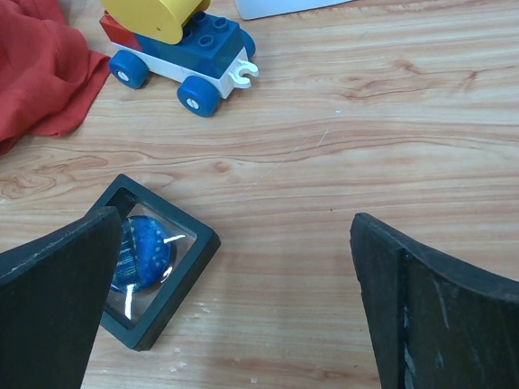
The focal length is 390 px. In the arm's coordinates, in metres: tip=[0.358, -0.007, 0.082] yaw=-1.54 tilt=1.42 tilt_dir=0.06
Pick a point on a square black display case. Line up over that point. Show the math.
Square black display case: pixel (170, 245)
Where the gripper would land: (261, 269)
Error right in the picture ≈ -0.048 m
Error up in the picture ≈ 0.011 m
Picture right, in the arm's axes = (cos(yaw), sin(yaw)) = (cos(-1.54), sin(-1.54)) = (0.031, -1.000)
Picture up, in the arm's axes = (-sin(yaw), cos(yaw)) = (1.000, 0.031)
Move = error right * picture right + error up * picture up = -0.048 * (0.031, -1.000) + 0.011 * (1.000, 0.031) = (0.010, 0.048) m
Goal = tip + move = (0.358, -0.007) + (0.010, 0.048) = (0.368, 0.041) m
Length of the move = sqrt(0.010^2 + 0.048^2) = 0.049 m
Already lined up (within 0.02 m)? 0.049 >= 0.02, so no
